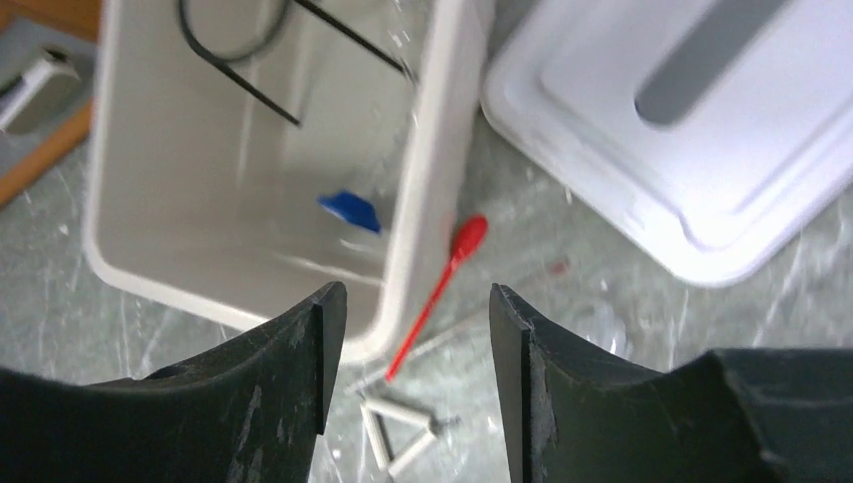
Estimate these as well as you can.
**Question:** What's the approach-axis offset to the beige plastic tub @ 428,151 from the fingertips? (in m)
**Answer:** Still 0.069 metres.

